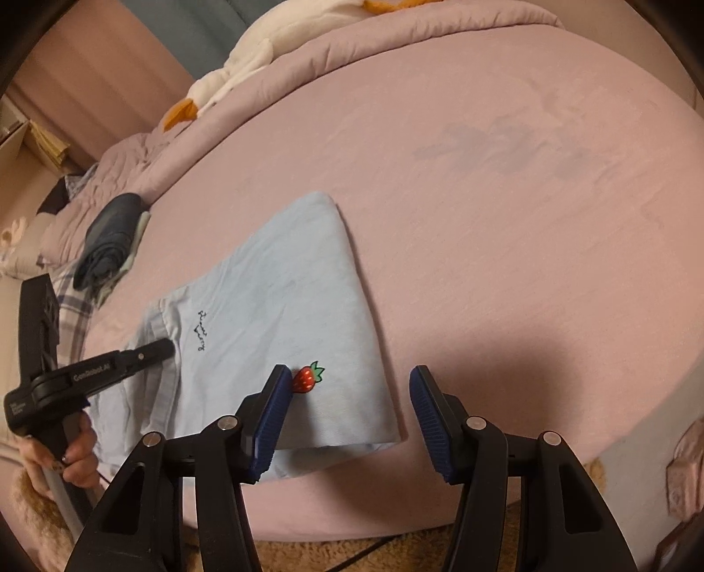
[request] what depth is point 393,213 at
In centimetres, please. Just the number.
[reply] 18.9
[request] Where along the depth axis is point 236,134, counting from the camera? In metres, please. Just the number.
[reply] 0.466
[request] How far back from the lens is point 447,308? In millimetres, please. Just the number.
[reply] 144
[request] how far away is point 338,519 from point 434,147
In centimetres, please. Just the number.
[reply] 28.3
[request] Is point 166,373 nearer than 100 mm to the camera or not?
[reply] no
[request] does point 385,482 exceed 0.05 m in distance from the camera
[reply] yes
